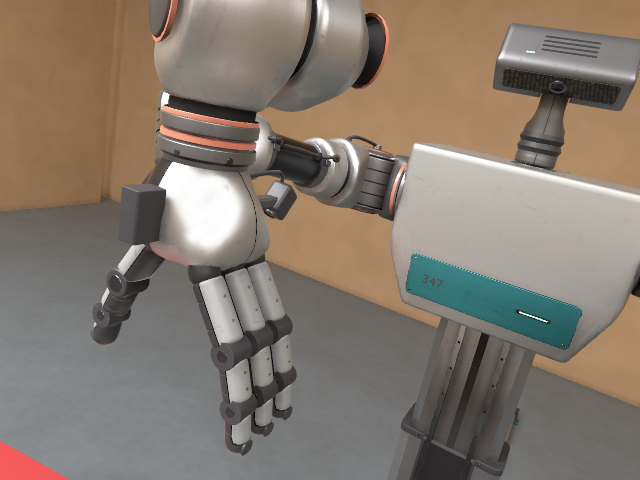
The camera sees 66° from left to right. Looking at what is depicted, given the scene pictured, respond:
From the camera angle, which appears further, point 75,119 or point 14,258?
point 75,119

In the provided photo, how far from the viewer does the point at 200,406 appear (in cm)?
249.1

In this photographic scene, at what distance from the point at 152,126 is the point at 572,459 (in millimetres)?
4722

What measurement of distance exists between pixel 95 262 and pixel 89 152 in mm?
1814

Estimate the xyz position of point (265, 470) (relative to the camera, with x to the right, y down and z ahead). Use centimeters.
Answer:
(-23.8, 100.5, 216.3)

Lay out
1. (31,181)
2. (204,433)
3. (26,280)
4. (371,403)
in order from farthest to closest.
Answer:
(31,181) → (26,280) → (371,403) → (204,433)

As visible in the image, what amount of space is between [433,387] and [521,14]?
3240mm

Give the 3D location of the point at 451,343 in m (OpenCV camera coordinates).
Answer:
(0.269, 0.212, 1.016)

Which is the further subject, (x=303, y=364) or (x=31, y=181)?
(x=31, y=181)

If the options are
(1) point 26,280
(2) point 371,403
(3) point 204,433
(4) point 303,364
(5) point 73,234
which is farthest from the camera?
(5) point 73,234

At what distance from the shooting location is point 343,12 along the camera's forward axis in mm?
294

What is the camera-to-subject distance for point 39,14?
14.372 ft

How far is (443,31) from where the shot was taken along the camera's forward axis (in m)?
3.697

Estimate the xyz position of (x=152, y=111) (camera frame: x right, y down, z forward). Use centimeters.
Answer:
(-176.8, -135.6, 523.9)

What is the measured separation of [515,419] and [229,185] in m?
3.112

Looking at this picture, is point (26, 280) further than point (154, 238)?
Yes

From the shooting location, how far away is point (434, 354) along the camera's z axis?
104.7 centimetres

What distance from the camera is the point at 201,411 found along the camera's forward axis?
8.057 feet

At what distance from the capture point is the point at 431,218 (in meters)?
0.794

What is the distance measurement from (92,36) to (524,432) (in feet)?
16.490

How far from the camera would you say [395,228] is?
825 mm

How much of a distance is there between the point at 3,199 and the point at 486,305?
16.416ft

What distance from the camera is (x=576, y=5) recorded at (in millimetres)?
3267
